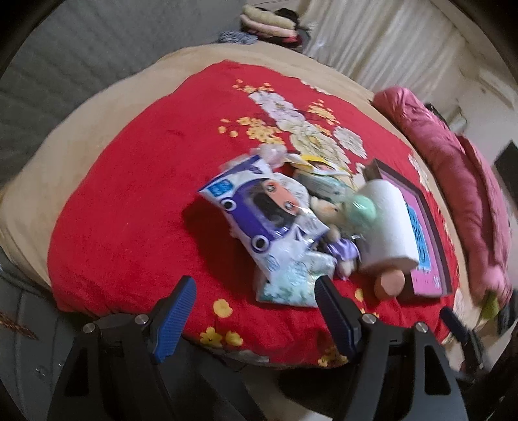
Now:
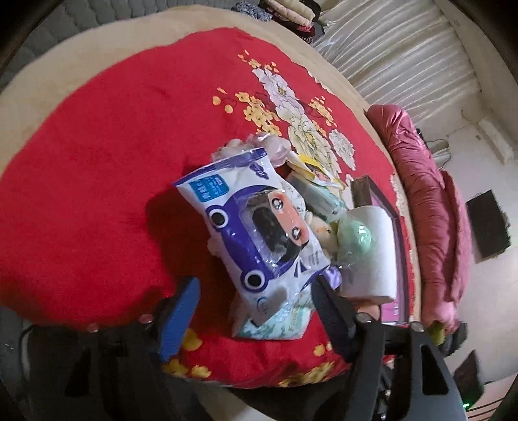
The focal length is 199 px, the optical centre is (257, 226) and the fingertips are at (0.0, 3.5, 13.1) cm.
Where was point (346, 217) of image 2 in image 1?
[348, 194]
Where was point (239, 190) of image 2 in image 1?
[241, 185]
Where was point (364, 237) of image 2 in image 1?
[364, 205]
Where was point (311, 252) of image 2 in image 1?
[307, 219]
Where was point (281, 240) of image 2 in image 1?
[277, 212]
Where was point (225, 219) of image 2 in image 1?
[233, 204]
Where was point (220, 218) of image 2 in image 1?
[230, 204]
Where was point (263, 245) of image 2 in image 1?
[263, 217]
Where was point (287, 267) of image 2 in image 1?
[286, 231]
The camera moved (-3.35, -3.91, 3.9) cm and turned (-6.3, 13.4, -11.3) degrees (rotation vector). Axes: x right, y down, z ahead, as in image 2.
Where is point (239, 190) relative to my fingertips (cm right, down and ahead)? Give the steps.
Match in image 1: (241, 185)
Lens distortion: small
Corrected for the turn = (241, 185) rotated by (6.3, -13.4, 11.3) degrees = (203, 152)
Shift in y = 152 - 190 = -38 px
Pixels from centre = 152 - 226 = -74 px
Depth = (focal length × move down - pixels from centre × move ahead) / shift = (199 × (-3.91) - (-74) × 3.9) / (-38) = (-778.09 - (-288.6)) / (-38) = -489.49 / (-38) = 12.9 cm
Right of the camera = (x - centre x) × depth / focal length = (239 - 257) × 12.9 / 199 = -1.2 cm
Down from the camera = (y - centre y) × depth / focal length = (190 - 226) × 12.9 / 199 = -2.3 cm
Offset = (right, down, depth) - fingertips = (-1.2, -2.3, 12.9) - (0.0, 3.5, 13.1) = (-1.2, -5.8, -0.2) cm
Between the fingers? no
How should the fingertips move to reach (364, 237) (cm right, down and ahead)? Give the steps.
Match in image 1: (364, 205)
Lens distortion: significant, but it mostly cancels in the depth
Corrected for the turn = (364, 205) rotated by (6.3, -13.4, 11.3) degrees = (315, 201)
Shift in x = 315 - 364 = -49 px
Pixels from centre = 315 - 257 = 58 px
Depth = (focal length × move right - pixels from centre × move ahead) / shift = (199 × (-3.35) - 58 × 3.9) / (-49) = (-666.65 - 226.2) / (-49) = -892.85 / (-49) = 18.2 cm
Right of the camera ≈ 11.0 cm
Down from the camera ≈ 1.1 cm
Offset = (right, down, depth) - fingertips = (11.0, 1.1, 18.2) - (0.0, 3.5, 13.1) = (11.0, -2.4, 5.1) cm
Between the fingers? no
